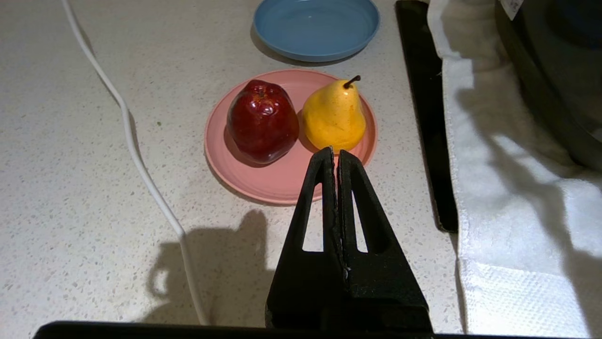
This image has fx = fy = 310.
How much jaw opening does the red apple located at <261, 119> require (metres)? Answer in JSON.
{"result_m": 0.07}
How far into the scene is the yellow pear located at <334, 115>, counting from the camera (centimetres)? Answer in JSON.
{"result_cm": 30}
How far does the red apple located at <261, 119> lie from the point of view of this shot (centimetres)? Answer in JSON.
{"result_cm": 28}
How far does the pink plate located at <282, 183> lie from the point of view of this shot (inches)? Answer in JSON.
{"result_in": 12}
